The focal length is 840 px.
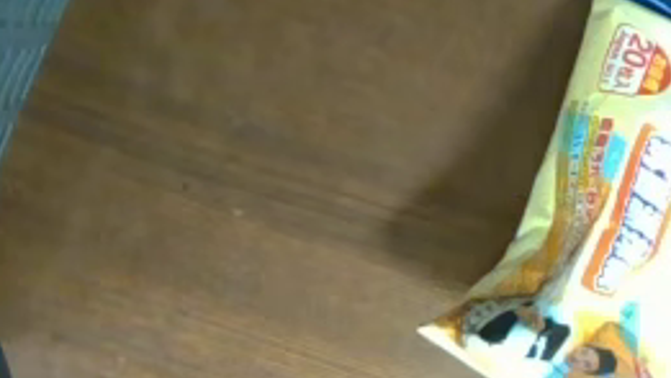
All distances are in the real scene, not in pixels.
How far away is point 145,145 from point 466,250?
0.564ft

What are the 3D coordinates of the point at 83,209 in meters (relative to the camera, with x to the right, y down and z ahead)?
(-0.122, 0.009, 0.431)

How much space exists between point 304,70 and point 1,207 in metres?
0.16

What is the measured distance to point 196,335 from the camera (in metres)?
0.44

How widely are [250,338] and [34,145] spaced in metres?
0.14

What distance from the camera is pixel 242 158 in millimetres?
430

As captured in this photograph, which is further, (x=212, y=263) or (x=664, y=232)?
(x=212, y=263)

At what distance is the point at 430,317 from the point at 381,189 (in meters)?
0.07

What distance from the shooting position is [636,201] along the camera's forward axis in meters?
0.40

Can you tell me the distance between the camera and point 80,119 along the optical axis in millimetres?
426

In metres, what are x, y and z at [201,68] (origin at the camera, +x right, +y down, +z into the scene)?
(-0.066, -0.061, 0.424)

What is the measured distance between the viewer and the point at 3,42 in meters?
0.30

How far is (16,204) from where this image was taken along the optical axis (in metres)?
0.43

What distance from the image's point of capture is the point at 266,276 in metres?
0.44

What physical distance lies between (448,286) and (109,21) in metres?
0.22

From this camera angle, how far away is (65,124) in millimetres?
426

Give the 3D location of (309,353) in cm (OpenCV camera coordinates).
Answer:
(-1.2, 8.3, 44.5)

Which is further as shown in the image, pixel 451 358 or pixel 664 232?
pixel 451 358

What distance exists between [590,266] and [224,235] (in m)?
0.18

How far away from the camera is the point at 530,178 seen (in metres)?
0.44
